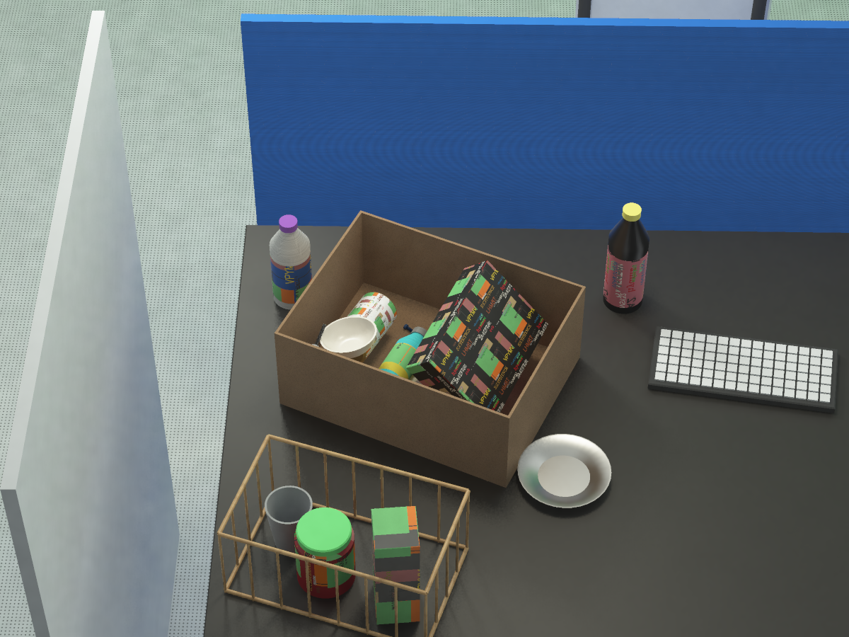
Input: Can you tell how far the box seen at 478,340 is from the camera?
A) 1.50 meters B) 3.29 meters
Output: B) 3.29 meters
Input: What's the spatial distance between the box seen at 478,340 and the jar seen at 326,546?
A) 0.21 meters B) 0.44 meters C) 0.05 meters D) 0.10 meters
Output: B) 0.44 meters
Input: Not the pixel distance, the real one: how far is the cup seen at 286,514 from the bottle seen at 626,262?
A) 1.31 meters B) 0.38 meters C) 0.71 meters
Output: C) 0.71 meters
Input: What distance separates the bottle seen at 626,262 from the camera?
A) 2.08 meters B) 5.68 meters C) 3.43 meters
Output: C) 3.43 meters
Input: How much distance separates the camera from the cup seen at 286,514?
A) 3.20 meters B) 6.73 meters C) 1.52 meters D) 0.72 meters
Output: A) 3.20 meters
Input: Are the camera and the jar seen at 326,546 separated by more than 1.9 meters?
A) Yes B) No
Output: A) Yes
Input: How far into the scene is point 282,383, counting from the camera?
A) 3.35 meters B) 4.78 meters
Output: A) 3.35 meters
